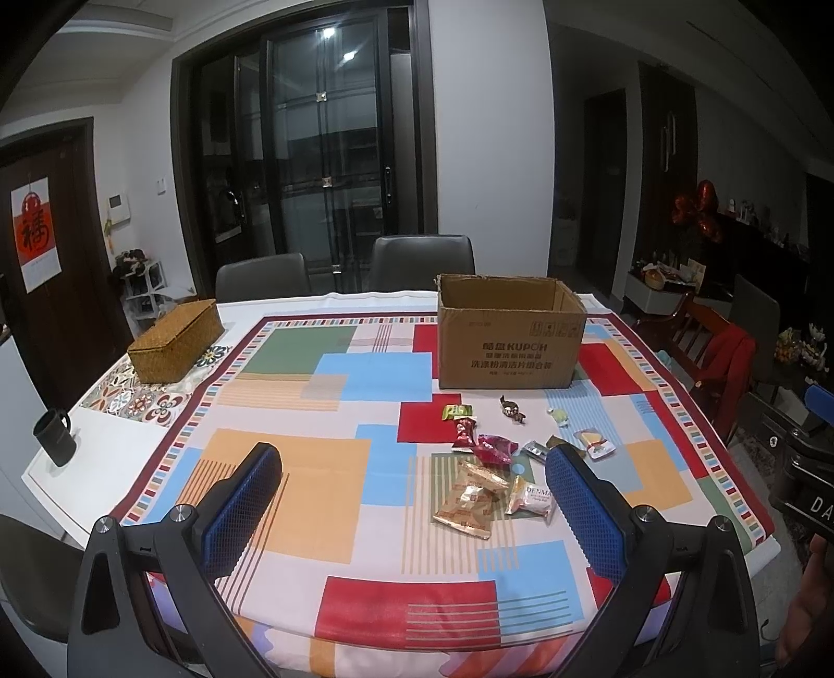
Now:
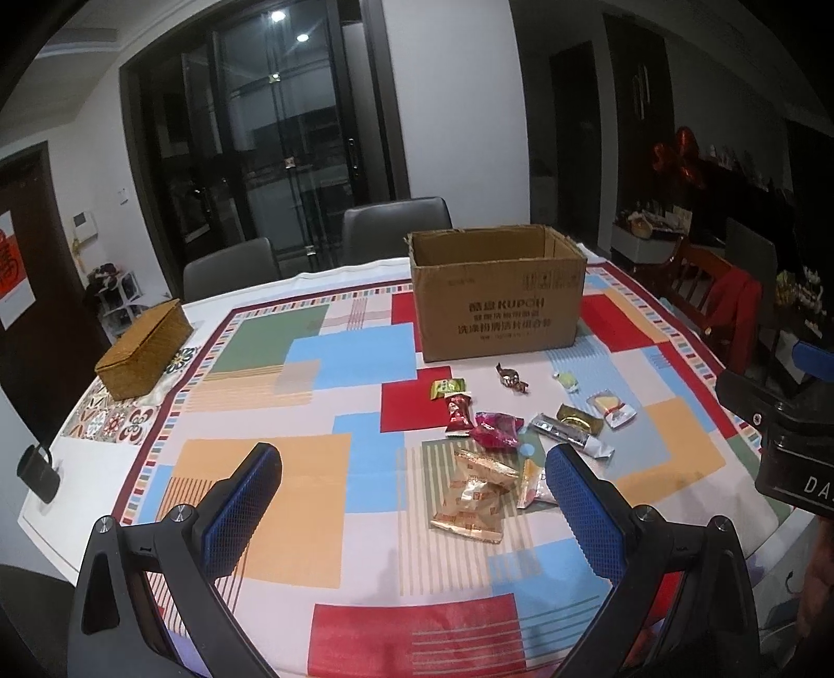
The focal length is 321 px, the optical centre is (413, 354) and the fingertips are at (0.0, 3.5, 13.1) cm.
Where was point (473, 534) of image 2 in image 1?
[467, 530]
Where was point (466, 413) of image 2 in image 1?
[470, 434]
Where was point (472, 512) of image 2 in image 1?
[468, 511]
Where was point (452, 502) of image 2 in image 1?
[452, 501]
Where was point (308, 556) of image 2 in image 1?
[325, 536]
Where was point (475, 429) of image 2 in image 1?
[476, 447]
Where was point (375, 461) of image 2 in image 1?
[390, 464]
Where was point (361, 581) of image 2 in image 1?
[369, 559]
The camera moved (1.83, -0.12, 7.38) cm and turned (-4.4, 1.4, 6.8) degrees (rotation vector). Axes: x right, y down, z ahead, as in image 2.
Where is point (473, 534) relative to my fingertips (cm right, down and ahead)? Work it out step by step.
In image 1: (467, 530)
Lens distortion: noticeable, but triangulation still works here
Without the rotation = (467, 530) rotated by (4.4, -1.4, -6.8) degrees = (475, 492)
Disparity in y = 492 - 534 = -42 px
Pixels from centre = 492 - 354 = 138 px
Depth = (focal length * move down - pixels from centre * move ahead) / disparity = (321 * (-0.12) - 138 * 7.38) / (-42) = (-38.52 - 1018.44) / (-42) = -1056.96 / (-42) = 25.2 cm
Right of the camera ~ 5.4 cm
Down from the camera ~ 16.1 cm
Offset = (right, down, depth) - fingertips = (5.4, 16.1, 25.2) - (0.0, 3.5, 13.1) = (5.4, 12.6, 12.1) cm
Between the fingers? no
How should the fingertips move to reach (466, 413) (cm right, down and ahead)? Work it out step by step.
In image 1: (470, 434)
Lens distortion: too large to triangulate
Estimated depth ~ 36.3 cm
Right of the camera ~ 6.1 cm
Down from the camera ~ 6.8 cm
Offset = (right, down, depth) - fingertips = (6.1, 6.8, 36.3) - (0.0, 3.5, 13.1) = (6.1, 3.3, 23.2) cm
Between the fingers? no
